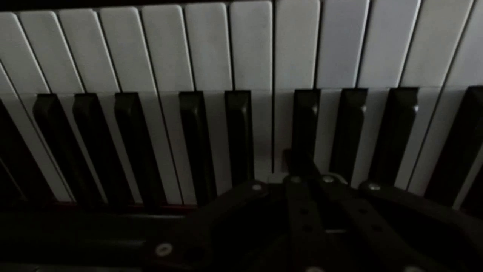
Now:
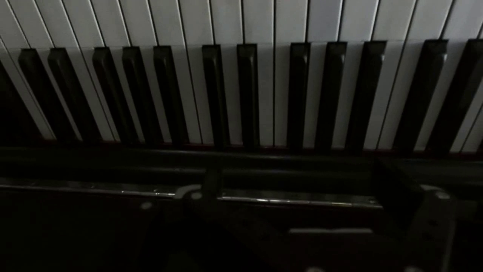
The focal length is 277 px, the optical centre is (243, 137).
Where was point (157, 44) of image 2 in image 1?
[119, 91]
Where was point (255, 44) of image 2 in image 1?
[248, 91]
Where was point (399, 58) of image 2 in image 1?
[434, 108]
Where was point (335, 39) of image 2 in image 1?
[352, 85]
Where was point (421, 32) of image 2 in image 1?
[464, 77]
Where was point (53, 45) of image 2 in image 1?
out of view
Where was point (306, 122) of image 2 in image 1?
hidden
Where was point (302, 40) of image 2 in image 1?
[310, 87]
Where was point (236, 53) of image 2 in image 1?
[224, 102]
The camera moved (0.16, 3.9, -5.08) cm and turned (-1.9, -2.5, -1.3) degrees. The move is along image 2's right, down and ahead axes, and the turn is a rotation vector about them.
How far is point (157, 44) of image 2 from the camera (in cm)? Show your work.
In image 1: (119, 91)
Lens distortion: small
Without the rotation = (119, 91) rotated by (1.9, 2.5, 1.3) degrees = (134, 80)
Parallax in y = 80 - 44 = 36 px
Pixels from centre = 80 - 137 = -57 px
Depth = (focal length * move down - pixels from centre * move ahead) / parallax = (277 * 3.9 - (-57) * (-5.08)) / 36 = (1080.3 - 289.56) / 36 = 790.74 / 36 = 22.0 cm
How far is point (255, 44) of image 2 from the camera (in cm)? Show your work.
In image 1: (248, 91)
Lens distortion: small
Without the rotation = (248, 91) rotated by (1.9, 2.5, 1.3) degrees = (261, 82)
Parallax in y = 82 - 44 = 38 px
Pixels from centre = 82 - 137 = -55 px
Depth = (focal length * move down - pixels from centre * move ahead) / parallax = (277 * 3.9 - (-55) * (-5.08)) / 38 = (1080.3 - 279.4) / 38 = 800.9 / 38 = 21.1 cm
